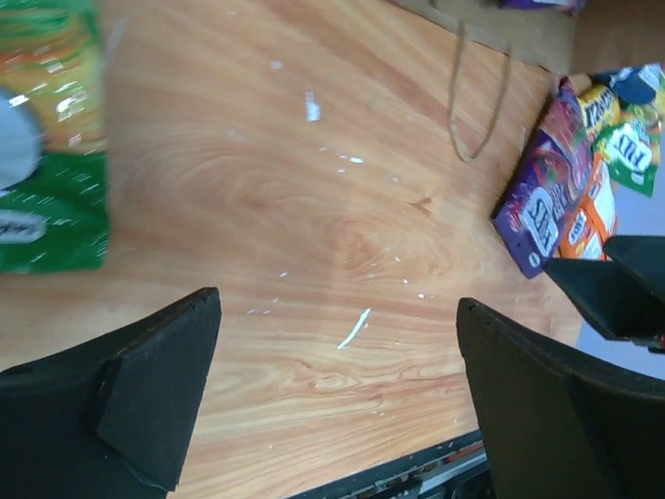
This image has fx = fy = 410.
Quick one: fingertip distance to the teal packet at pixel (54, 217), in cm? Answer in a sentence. Distance from the claw tips to the teal packet at pixel (54, 217) is estimated at 10.1 centimetres.
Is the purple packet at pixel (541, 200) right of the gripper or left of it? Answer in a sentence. Compared with the jaws, the purple packet at pixel (541, 200) is off to the right.
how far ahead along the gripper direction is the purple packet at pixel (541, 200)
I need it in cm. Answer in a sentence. To be level with the purple packet at pixel (541, 200), the gripper must still advance 19.9 centimetres.
